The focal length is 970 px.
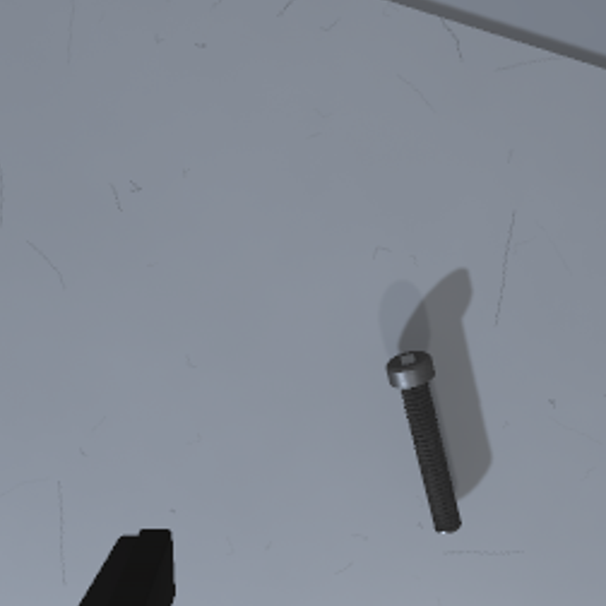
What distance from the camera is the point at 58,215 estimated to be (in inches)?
14.80

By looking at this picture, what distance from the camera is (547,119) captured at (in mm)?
362

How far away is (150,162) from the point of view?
1.212 feet

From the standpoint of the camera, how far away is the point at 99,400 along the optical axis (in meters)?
0.398

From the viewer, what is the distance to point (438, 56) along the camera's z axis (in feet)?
1.168

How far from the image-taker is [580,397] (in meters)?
0.395
